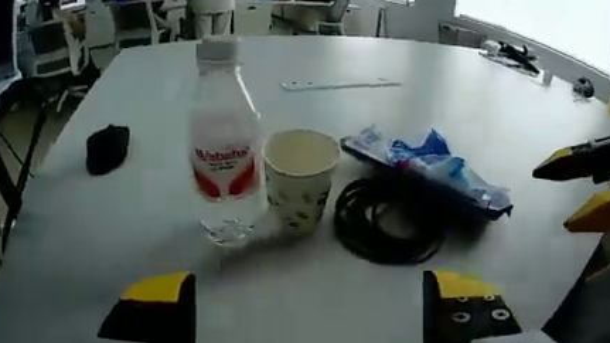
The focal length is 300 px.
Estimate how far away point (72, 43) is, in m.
1.844
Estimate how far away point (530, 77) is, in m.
1.158
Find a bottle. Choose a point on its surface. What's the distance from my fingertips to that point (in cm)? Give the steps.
Where the fingertips would meet: pixel (303, 258), depth: about 12.4 cm
Bottle: pixel (224, 124), depth: about 19.3 cm
Forward = object depth - fingertip depth = 19.3 - 12.4 = 6.9 cm
Right of the fingertips: about -5.4 cm
Down from the fingertips: about -6.3 cm
Total distance = sqrt(forward^2 + right^2 + down^2) = sqrt(6.9^2 + (-5.4)^2 + (-6.3)^2) = 10.8 cm
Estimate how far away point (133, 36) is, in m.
2.238
